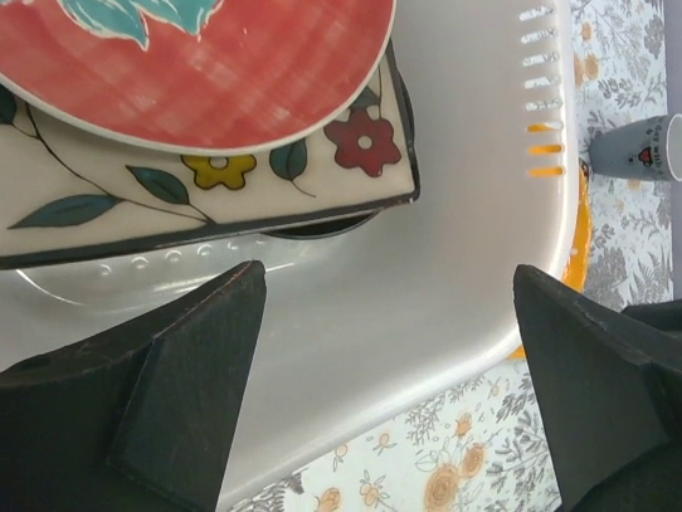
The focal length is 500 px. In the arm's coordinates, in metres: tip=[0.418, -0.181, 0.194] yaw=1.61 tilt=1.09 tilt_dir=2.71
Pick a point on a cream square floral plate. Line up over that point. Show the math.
Cream square floral plate: pixel (190, 178)
Where the gripper would land: (192, 253)
Gap right in the picture ≈ -0.021 m
Gap up in the picture ≈ 0.036 m
Picture right, in the arm's axes = (cos(yaw), sin(yaw)) = (cos(1.61), sin(1.61)) = (-0.039, 0.999)
Picture up, in the arm's axes = (-sin(yaw), cos(yaw)) = (-0.999, -0.039)
Move = gap right × picture right + gap up × picture up = -0.021 × (-0.039, 0.999) + 0.036 × (-0.999, -0.039) = (-0.035, -0.022) m
Target = tip + move = (0.418, -0.181) + (-0.035, -0.022) = (0.383, -0.203) m
Distance to move = √((-0.035)² + (-0.022)²) = 0.041 m
Lined up before moving (within 0.02 m)? 0.041 ≥ 0.02, so no
